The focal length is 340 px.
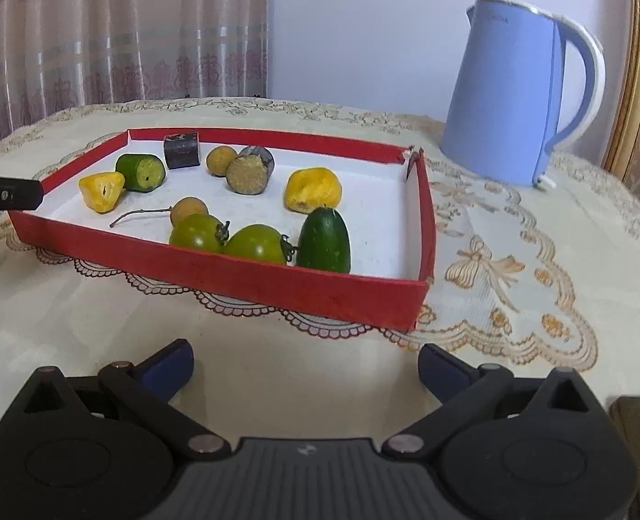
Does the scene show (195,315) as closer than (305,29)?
Yes

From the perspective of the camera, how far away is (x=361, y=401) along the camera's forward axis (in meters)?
0.141

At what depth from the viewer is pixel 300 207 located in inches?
9.87

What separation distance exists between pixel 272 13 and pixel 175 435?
144.5 cm

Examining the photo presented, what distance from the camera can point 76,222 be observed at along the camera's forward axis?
23.2cm

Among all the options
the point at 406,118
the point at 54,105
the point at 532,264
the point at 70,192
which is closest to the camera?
the point at 532,264

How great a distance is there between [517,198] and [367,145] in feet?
0.617

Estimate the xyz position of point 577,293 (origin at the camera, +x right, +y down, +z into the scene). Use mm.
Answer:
(202, 26, 210)

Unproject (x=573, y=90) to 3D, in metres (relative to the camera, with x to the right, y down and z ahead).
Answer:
(0.683, -0.450, 0.632)

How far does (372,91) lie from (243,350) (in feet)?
3.714

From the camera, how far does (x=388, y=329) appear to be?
17.5 centimetres

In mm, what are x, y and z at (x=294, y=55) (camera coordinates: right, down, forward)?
(-89, -787, 1141)

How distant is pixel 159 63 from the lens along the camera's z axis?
0.880 metres

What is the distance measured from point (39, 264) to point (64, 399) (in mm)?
198

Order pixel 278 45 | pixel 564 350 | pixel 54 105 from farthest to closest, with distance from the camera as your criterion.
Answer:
pixel 278 45 > pixel 54 105 > pixel 564 350

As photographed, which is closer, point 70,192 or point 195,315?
point 195,315

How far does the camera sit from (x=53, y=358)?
0.439 ft

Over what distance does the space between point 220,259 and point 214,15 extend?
1252 mm

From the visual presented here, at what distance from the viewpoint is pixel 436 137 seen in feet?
1.563

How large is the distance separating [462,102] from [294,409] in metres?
0.402

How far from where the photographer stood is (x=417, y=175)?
0.276m

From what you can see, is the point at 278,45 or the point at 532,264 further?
the point at 278,45

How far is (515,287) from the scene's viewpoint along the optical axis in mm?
210
